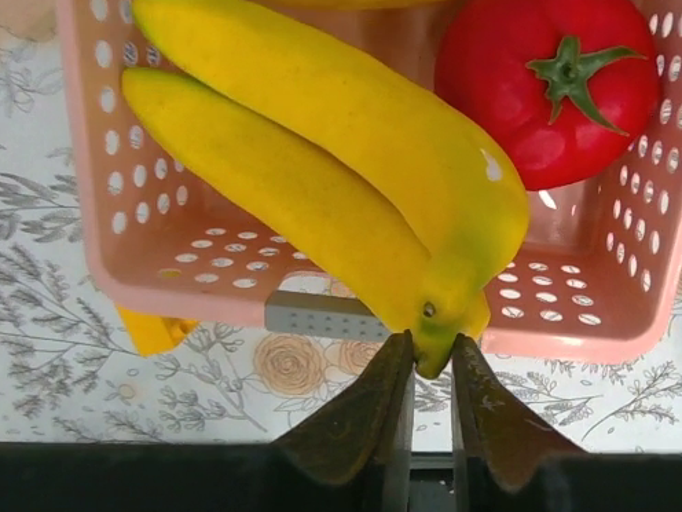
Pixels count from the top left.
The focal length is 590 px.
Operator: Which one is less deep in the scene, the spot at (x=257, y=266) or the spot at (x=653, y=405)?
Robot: the spot at (x=257, y=266)
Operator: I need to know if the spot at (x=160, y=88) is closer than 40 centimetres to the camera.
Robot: yep
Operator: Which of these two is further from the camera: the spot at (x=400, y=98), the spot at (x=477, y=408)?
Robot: the spot at (x=400, y=98)
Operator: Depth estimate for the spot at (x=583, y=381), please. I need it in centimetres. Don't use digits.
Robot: twenty-nine centimetres
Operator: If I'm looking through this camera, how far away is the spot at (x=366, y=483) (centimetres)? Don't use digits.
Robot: six centimetres
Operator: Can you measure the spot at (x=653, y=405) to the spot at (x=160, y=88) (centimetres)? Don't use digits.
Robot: twenty-seven centimetres
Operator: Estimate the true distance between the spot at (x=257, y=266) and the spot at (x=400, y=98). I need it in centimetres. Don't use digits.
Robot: eleven centimetres
